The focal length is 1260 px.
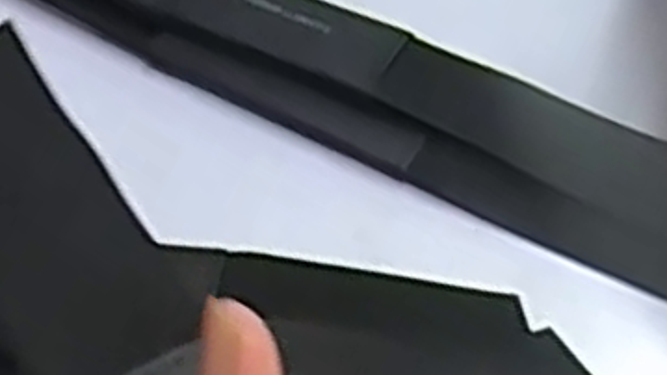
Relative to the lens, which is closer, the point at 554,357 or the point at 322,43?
the point at 554,357

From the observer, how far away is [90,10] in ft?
1.518

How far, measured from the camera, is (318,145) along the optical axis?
1.439 ft

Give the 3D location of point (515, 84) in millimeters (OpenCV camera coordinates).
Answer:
(63, -36, 442)

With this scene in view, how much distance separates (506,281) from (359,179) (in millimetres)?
62

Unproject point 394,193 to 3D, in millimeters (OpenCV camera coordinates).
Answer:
(21, 2, 429)

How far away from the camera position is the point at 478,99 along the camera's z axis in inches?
17.20

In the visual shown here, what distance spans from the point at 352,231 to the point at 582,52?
0.110 meters

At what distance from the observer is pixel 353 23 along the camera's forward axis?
45.1cm

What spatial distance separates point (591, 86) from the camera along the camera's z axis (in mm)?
446

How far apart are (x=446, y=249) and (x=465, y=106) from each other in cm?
5.2

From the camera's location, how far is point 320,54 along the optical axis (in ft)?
1.449

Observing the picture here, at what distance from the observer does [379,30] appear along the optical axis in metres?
0.451

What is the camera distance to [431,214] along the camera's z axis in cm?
42.5

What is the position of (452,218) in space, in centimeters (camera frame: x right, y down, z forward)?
(4.0, 1.0, 42.5)

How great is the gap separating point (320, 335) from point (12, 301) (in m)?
0.094

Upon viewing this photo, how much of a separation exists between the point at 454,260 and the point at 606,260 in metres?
0.049

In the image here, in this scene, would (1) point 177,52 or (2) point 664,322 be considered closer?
(2) point 664,322

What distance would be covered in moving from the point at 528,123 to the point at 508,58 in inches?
1.26

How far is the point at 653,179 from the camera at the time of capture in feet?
1.382
